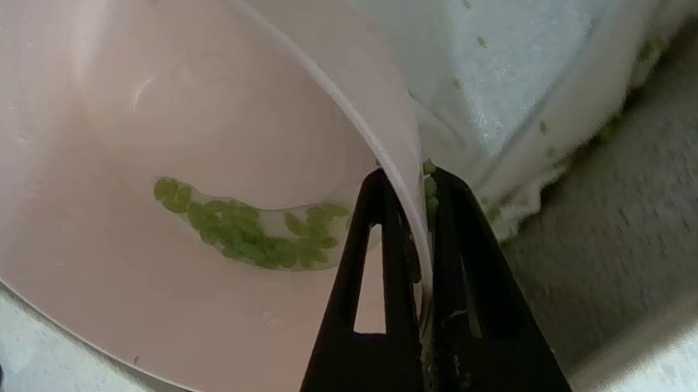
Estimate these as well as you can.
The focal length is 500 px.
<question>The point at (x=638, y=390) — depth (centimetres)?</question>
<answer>That's 19.1 centimetres.</answer>
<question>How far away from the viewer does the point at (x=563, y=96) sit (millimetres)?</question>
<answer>I'd estimate 335 millimetres.</answer>
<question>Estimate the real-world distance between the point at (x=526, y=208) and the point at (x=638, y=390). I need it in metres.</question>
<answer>They're about 0.204 metres apart.</answer>
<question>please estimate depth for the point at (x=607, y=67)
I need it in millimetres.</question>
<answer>Around 317 millimetres.</answer>
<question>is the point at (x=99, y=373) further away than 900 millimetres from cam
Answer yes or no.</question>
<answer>No</answer>
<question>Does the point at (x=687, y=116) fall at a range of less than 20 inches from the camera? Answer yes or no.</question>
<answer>Yes</answer>
